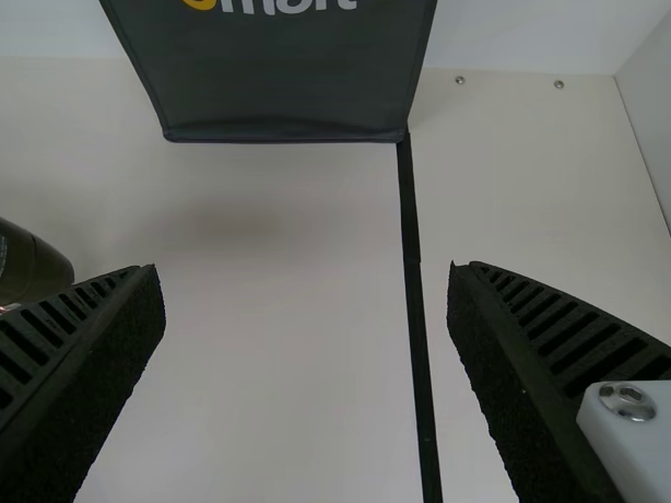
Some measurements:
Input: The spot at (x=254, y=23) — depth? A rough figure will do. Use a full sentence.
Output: The spot at (x=254, y=23) sits 15in from the camera.
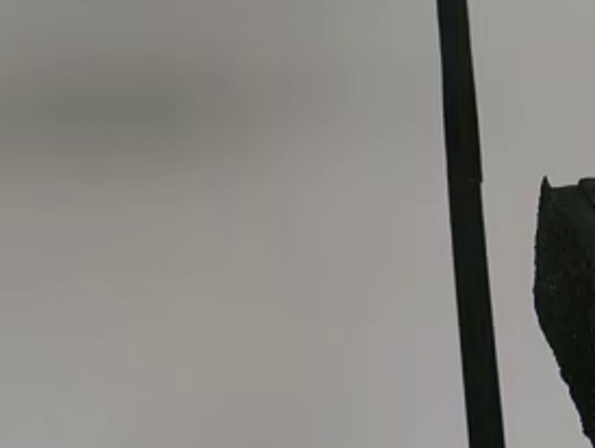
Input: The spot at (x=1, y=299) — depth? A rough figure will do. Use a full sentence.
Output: The spot at (x=1, y=299) sits 17in from the camera.
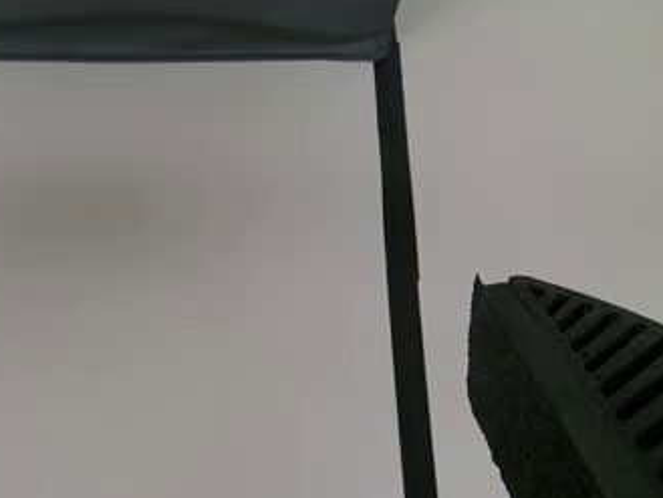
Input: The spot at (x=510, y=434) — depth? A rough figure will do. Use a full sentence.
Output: The spot at (x=510, y=434) sits 4in from the camera.
